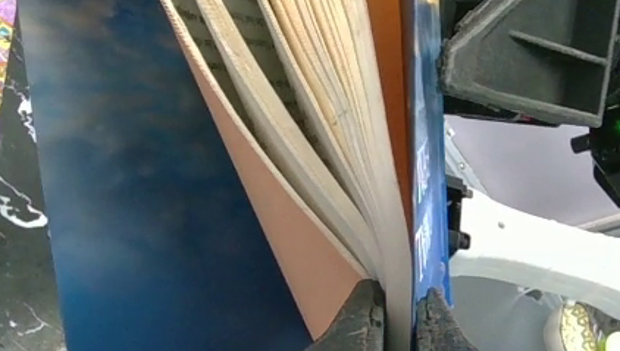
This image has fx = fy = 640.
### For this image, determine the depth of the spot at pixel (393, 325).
12.5 cm

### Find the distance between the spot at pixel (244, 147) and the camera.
14.1 cm

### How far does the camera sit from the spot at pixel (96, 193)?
15.8 cm

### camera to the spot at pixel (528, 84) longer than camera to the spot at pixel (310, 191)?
yes

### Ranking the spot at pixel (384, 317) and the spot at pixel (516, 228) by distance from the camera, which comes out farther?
the spot at pixel (516, 228)

